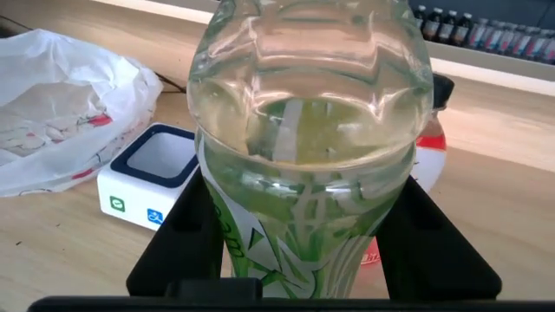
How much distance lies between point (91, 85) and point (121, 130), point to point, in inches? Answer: 7.2 inches
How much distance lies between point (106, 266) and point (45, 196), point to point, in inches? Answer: 5.3 inches
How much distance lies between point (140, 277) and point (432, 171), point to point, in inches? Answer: 7.8 inches
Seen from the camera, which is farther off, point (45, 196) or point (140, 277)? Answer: point (45, 196)
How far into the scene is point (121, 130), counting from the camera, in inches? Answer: 15.4 inches
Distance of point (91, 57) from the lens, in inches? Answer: 19.3 inches
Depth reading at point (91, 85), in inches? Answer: 19.8 inches
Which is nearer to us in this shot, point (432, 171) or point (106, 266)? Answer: point (432, 171)
